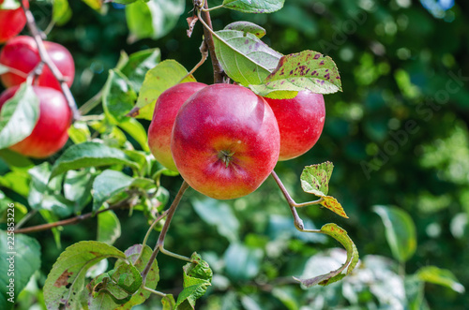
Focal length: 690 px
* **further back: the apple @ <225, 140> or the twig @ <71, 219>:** twig
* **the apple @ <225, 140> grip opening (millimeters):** 67
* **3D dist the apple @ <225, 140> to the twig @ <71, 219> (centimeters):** 22.0
